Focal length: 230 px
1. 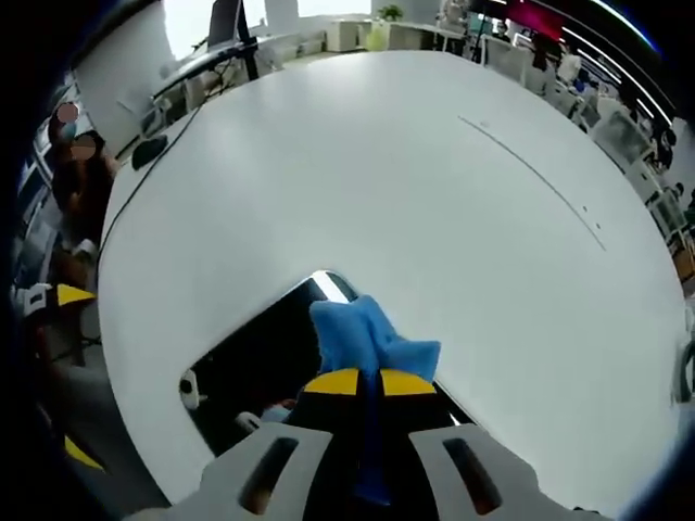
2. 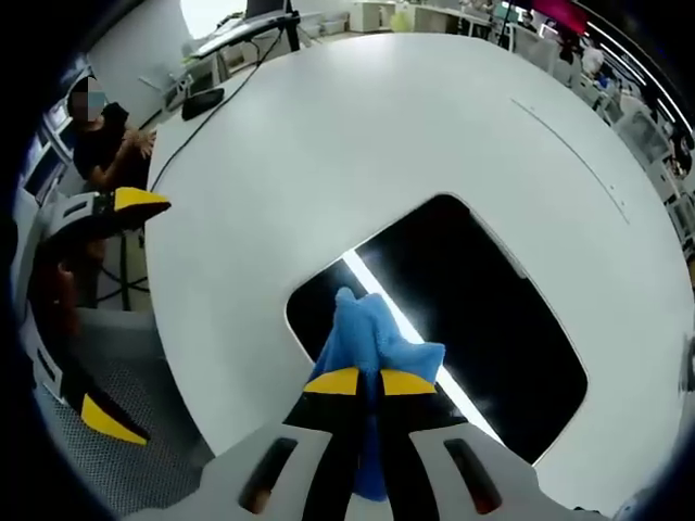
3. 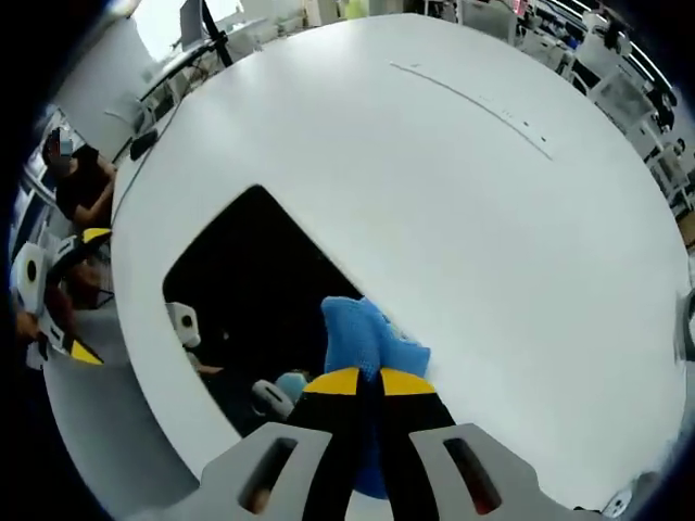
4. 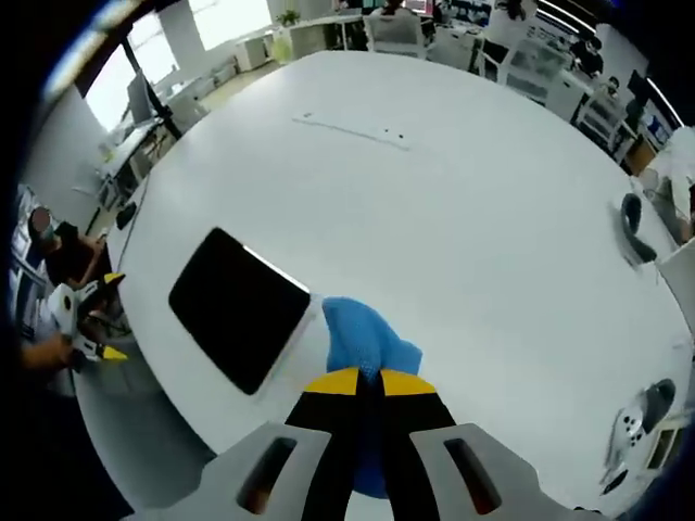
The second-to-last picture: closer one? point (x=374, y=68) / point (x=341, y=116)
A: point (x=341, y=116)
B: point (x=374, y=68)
A: point (x=341, y=116)
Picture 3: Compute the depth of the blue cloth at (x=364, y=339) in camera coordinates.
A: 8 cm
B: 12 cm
B: 12 cm
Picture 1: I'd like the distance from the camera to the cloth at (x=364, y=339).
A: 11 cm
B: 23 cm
A: 11 cm
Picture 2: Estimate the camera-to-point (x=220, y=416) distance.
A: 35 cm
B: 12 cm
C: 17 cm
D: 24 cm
B: 12 cm
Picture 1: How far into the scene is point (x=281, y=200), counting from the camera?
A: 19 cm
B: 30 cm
A: 19 cm
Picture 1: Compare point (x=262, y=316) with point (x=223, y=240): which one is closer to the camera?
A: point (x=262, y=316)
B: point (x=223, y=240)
A: point (x=262, y=316)
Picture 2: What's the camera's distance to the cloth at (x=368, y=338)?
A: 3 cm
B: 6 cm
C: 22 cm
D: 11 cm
D: 11 cm
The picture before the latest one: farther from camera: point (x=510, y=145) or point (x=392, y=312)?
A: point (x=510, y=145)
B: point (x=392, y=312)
A: point (x=510, y=145)
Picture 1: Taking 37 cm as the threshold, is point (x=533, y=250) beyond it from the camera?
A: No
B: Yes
A: No
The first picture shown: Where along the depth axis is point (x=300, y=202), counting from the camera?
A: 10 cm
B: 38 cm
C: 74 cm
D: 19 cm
D: 19 cm
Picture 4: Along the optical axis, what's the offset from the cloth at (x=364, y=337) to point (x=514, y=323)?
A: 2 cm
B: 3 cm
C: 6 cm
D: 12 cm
D: 12 cm
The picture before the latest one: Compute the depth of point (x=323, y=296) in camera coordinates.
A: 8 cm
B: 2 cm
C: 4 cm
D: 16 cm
D: 16 cm
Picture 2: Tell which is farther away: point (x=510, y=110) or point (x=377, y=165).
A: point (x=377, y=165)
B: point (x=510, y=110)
B: point (x=510, y=110)
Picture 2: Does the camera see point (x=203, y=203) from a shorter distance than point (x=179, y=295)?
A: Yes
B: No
B: No
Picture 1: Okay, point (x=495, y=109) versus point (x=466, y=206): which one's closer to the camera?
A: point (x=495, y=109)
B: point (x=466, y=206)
B: point (x=466, y=206)
